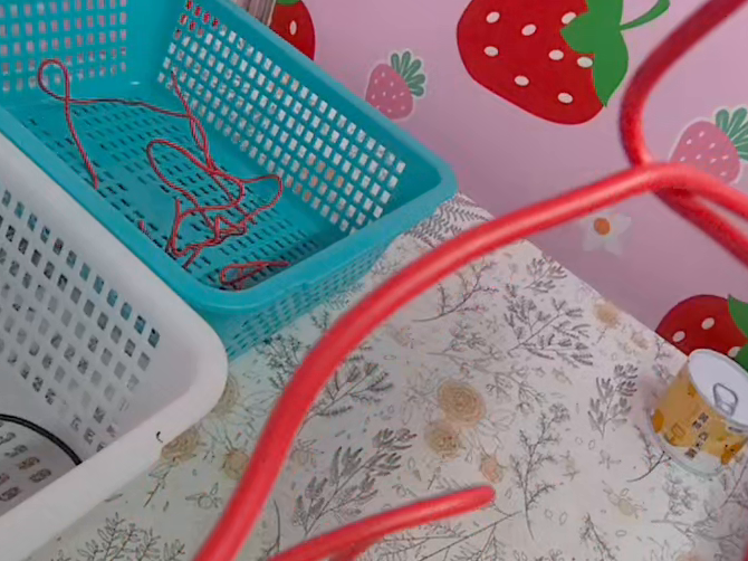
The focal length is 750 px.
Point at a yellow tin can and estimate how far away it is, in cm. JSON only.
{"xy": [712, 410], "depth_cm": 58.1}
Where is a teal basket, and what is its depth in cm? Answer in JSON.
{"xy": [117, 15], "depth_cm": 64.1}
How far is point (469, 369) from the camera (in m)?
0.587
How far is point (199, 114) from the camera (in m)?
0.670
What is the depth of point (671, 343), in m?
0.733
